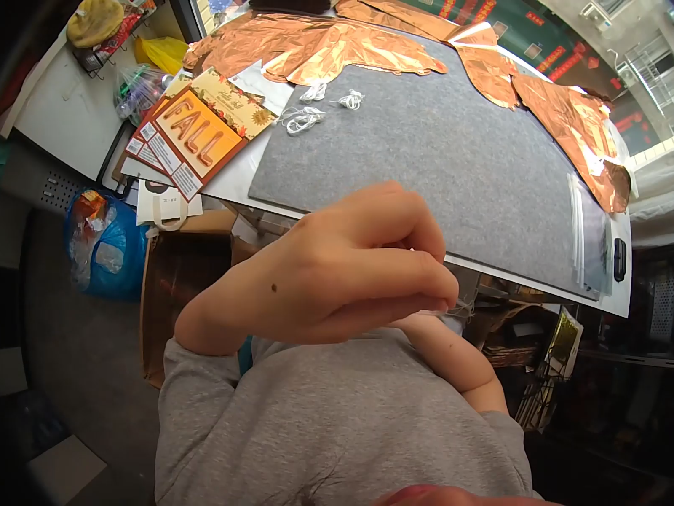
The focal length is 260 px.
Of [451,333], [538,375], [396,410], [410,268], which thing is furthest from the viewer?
[538,375]

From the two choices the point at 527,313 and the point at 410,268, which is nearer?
the point at 410,268

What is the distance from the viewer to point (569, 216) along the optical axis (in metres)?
0.33

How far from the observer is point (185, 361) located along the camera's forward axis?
226 millimetres

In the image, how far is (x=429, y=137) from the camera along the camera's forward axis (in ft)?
1.08

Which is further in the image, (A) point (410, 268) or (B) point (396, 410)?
(B) point (396, 410)

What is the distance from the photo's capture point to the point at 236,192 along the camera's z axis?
1.015 ft

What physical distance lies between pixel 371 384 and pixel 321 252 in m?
0.22

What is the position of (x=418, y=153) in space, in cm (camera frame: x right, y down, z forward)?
(10.8, -13.6, 32.2)

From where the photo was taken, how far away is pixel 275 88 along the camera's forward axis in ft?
1.09

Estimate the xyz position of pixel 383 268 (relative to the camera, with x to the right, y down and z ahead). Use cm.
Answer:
(1.9, 0.6, 10.6)

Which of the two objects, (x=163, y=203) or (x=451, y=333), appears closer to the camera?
(x=451, y=333)

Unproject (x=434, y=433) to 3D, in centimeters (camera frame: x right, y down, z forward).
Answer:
(9.5, 18.6, 20.4)

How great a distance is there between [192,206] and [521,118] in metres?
0.87

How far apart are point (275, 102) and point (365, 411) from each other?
417mm

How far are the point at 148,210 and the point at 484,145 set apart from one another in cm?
84.2

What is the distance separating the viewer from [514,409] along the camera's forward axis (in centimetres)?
56.3

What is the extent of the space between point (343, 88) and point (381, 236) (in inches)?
12.50

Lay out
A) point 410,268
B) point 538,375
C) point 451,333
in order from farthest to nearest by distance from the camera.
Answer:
point 538,375 → point 451,333 → point 410,268

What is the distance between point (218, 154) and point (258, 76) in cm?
15.6

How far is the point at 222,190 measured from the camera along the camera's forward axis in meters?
0.31

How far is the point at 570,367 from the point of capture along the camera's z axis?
0.55 m

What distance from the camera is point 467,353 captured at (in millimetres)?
315
